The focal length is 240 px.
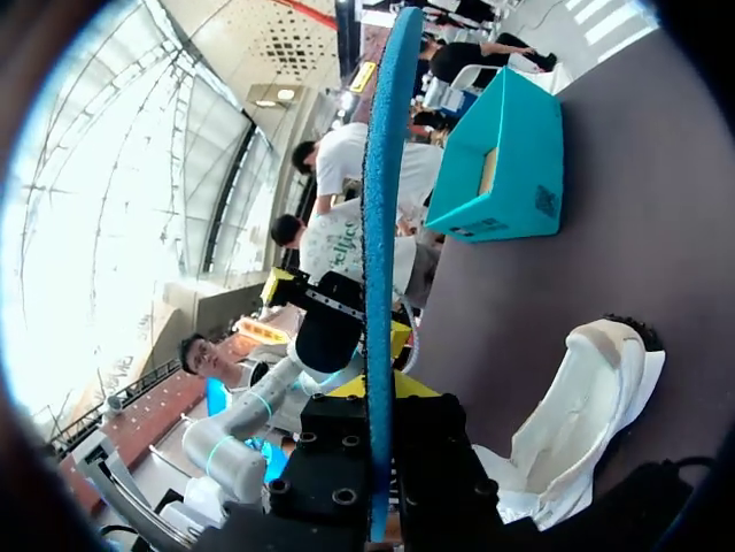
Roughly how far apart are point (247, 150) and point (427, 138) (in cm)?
465.9

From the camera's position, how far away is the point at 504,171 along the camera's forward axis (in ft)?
0.934

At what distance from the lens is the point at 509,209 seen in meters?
0.308

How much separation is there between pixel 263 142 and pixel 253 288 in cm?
422.9

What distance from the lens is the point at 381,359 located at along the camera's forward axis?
0.065 meters

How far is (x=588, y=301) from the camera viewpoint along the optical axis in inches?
8.85

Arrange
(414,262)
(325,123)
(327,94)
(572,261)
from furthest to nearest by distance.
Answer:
(325,123) > (327,94) > (414,262) > (572,261)

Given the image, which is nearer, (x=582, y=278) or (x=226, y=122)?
(x=582, y=278)

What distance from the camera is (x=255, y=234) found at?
628.5 cm

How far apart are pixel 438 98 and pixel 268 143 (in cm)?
544.7

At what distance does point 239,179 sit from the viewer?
204.14 inches

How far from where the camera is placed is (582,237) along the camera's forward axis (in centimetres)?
25.2

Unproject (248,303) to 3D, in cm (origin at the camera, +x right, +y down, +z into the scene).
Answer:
(-384.1, 56.7, 606.8)

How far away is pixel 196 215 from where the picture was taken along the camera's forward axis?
14.265 feet

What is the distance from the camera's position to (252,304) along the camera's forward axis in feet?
20.363

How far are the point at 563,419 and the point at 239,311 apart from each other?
690.5cm

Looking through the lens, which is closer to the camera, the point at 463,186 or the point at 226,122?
the point at 463,186

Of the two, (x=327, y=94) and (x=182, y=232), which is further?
(x=327, y=94)

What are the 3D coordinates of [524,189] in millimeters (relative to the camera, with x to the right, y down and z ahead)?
(203, -136, 291)

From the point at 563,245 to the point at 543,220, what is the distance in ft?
0.163

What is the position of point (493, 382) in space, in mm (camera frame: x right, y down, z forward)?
(196, 179, 379)

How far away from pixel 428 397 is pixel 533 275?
36.1cm

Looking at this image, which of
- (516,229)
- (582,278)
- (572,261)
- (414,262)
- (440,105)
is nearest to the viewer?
(582,278)
